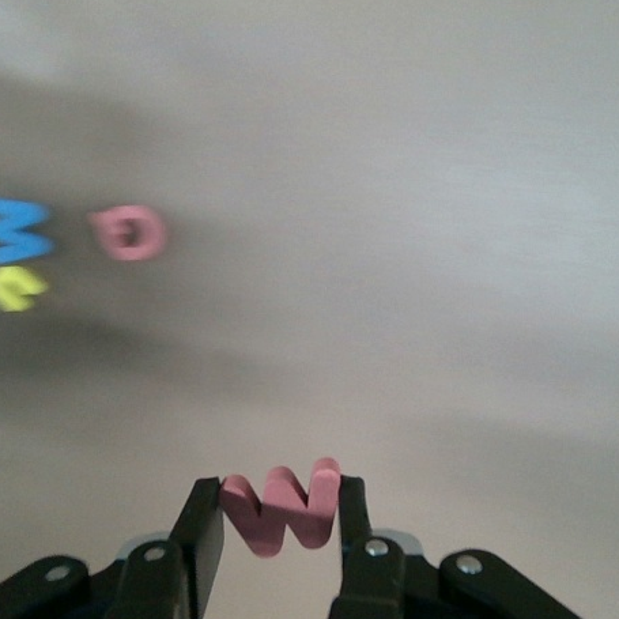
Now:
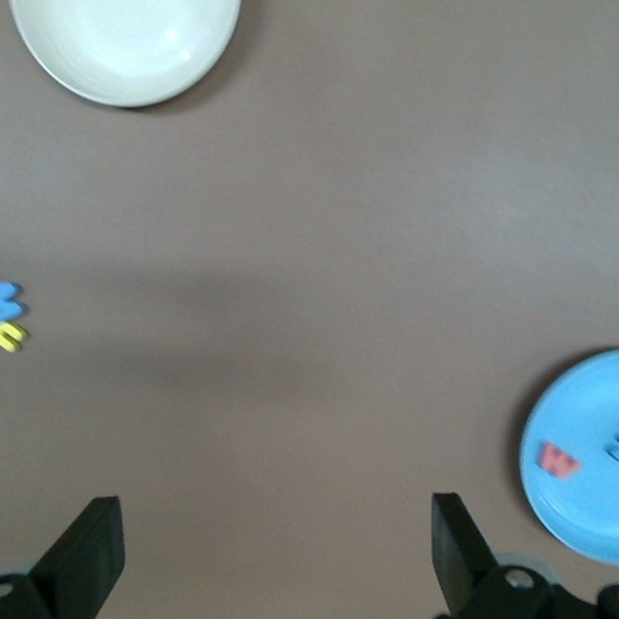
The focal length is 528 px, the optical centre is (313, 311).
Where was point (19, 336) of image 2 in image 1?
[36, 288]
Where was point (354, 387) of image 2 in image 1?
[534, 427]
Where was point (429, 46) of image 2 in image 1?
out of view
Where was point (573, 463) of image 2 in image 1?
out of view
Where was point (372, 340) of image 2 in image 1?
[574, 365]
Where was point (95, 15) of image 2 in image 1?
out of view
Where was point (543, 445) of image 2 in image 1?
out of view
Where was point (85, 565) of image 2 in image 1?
on the gripper
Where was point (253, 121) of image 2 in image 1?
[465, 3]
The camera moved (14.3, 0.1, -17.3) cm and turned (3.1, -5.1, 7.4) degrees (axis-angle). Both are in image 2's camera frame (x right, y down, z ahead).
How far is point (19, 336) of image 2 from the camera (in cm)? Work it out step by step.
Same point in image 1: (36, 288)
Lens distortion: small
Without the rotation = (36, 288) rotated by (-3.1, 5.1, -7.4) degrees = (94, 348)
Parallax in x = 94 - 19 = 75 px
Pixels from centre = 94 - 313 = -219 px
Depth = (focal length × move right - pixels from centre × move ahead) / parallax = (528 × 14.3 - (-219) × (-17.3)) / 75 = (7550.4 - 3788.7) / 75 = 3761.7 / 75 = 50.2 cm
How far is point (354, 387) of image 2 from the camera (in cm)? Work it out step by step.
Same point in image 1: (534, 427)
Lens distortion: small
Without the rotation = (534, 427) rotated by (-3.1, 5.1, -7.4) degrees = (611, 429)
Parallax in x = 611 - 354 = 257 px
Pixels from centre = 611 - 313 = 298 px
Depth = (focal length × move right - pixels from centre × move ahead) / parallax = (528 × 14.3 - 298 × (-17.3)) / 257 = (7550.4 - (-5155.4)) / 257 = 12705.8 / 257 = 49.4 cm
